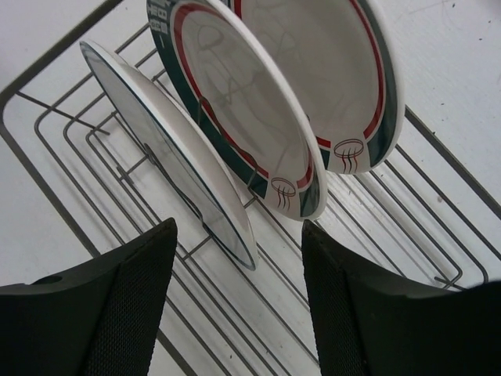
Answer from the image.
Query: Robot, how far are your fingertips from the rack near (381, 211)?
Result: 9.2 inches
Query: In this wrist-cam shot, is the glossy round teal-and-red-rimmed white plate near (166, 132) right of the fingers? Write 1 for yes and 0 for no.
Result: 0
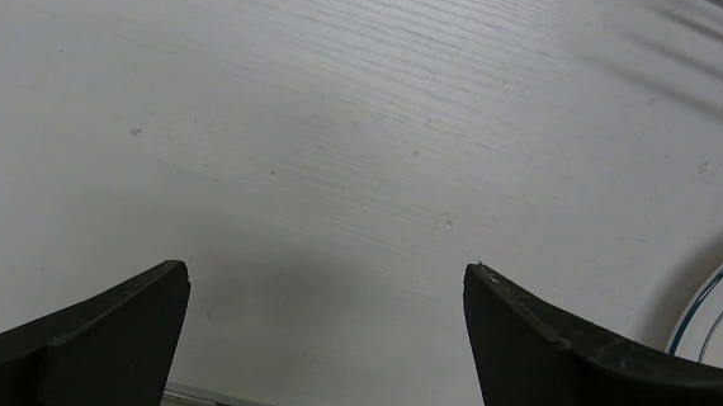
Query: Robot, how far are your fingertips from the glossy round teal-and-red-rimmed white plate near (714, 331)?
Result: 10.7 inches
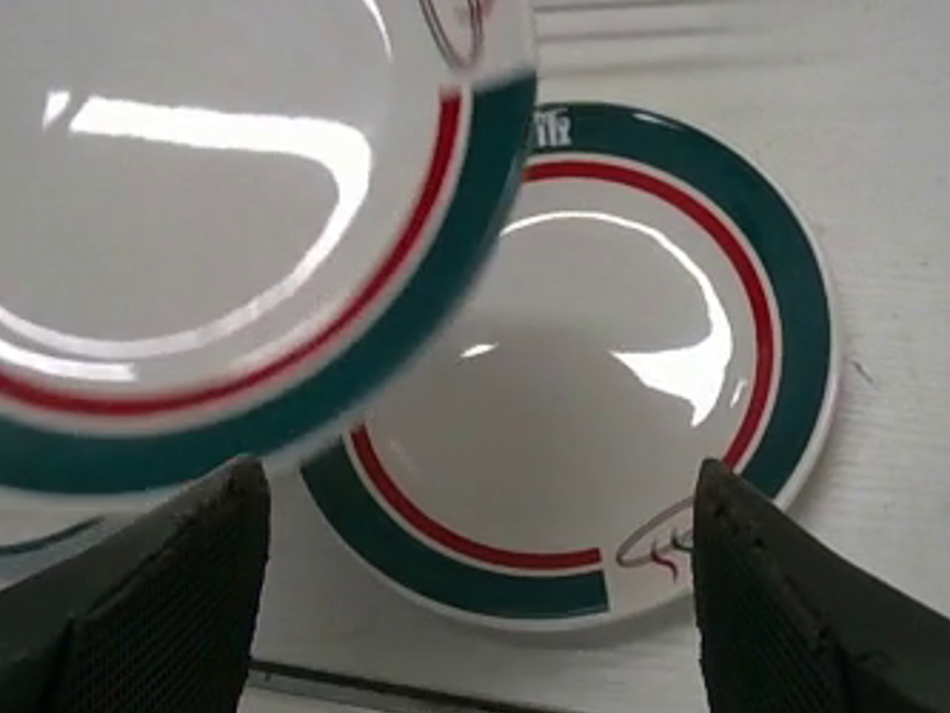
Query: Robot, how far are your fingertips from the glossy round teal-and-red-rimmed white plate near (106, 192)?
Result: 6.7 inches
